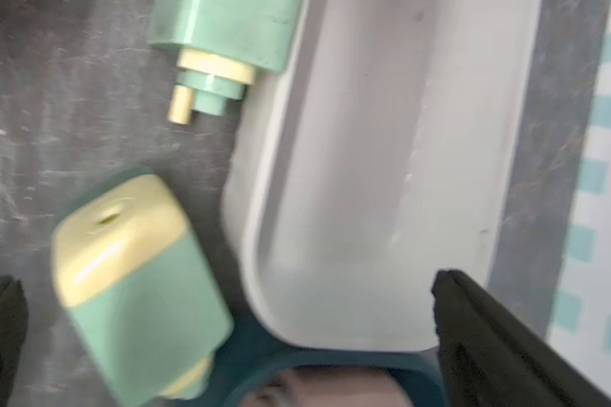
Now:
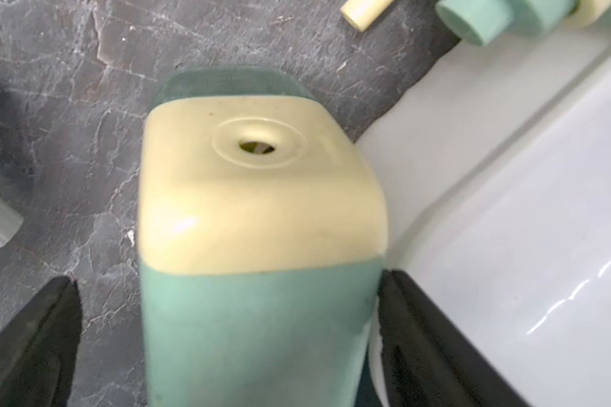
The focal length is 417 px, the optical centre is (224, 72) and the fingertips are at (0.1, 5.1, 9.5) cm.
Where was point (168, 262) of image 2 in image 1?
[81, 301]
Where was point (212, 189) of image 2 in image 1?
[85, 252]
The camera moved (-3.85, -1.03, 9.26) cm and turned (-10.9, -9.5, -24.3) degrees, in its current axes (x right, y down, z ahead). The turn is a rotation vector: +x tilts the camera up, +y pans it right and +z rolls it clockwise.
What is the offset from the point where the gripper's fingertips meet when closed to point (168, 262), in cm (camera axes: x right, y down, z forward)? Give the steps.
Same point in image 1: (81, 301)
Lens distortion: small, but non-square pixels can throw off triangulation
Depth by eye ~ 8.5 cm
Right of the camera ~ -1.2 cm
Down from the camera ~ 3.6 cm
Offset = (right, down, depth) - fingertips = (-1.2, 3.6, 8.5) - (0.1, 5.1, 9.5) = (-1.3, -1.5, -1.0) cm
Would closing now pinch that exact spot? maybe
